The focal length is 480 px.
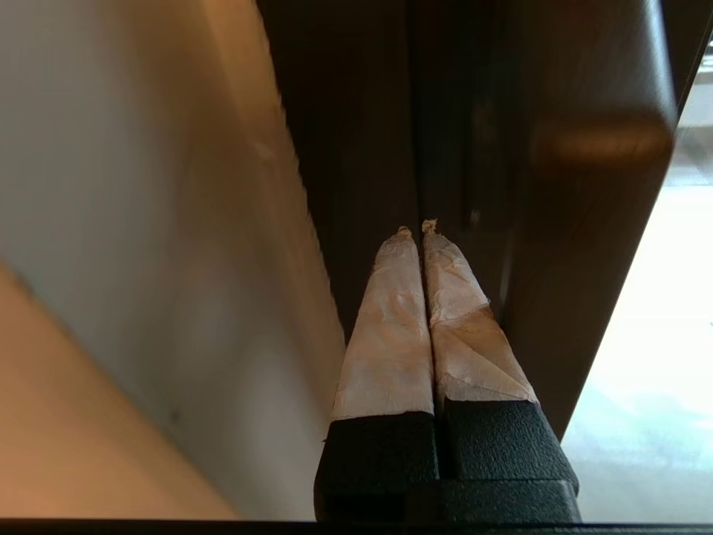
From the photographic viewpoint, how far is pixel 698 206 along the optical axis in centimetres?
140.5

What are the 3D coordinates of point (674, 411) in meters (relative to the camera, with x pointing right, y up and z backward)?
(0.716, -0.324, -1.055)

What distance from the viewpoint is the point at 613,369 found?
3.722ft

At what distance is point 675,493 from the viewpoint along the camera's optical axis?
949 mm

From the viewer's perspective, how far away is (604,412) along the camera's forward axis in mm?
1070

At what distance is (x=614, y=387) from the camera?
3.624ft

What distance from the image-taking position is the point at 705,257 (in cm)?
129.5

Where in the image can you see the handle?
[596, 149]

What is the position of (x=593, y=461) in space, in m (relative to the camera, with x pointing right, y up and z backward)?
(0.505, -0.413, -1.002)

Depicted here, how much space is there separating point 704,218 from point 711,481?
2.538 feet

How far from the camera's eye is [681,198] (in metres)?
1.436

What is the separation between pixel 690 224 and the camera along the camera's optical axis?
1.366m
